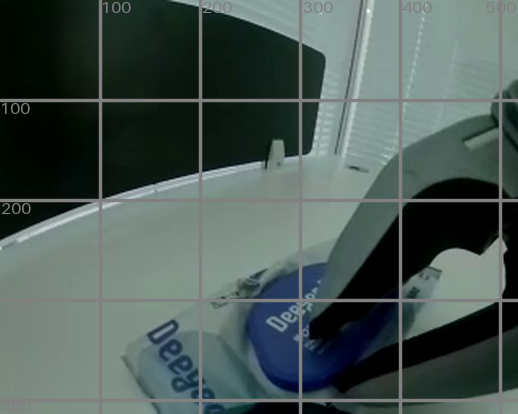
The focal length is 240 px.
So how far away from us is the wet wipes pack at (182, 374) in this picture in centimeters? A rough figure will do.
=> About 10 centimeters
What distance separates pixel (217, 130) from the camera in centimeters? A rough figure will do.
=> About 38 centimeters
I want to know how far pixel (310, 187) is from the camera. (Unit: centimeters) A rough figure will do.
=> About 42 centimeters
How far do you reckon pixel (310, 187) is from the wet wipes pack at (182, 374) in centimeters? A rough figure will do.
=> About 36 centimeters
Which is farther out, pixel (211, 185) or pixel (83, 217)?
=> Pixel (211, 185)
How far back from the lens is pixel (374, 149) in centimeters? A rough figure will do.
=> About 72 centimeters
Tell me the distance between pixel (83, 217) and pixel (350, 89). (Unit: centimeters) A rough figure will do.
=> About 73 centimeters
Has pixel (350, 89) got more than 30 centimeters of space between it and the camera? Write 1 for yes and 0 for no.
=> 1
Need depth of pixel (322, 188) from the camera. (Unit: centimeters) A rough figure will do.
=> About 41 centimeters
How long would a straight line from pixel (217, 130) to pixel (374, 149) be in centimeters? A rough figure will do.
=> About 53 centimeters
